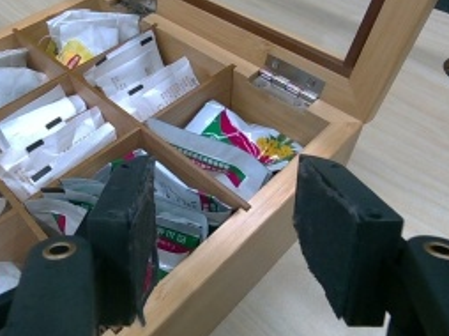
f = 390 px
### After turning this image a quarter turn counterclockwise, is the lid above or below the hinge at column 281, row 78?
above

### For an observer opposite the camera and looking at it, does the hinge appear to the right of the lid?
yes

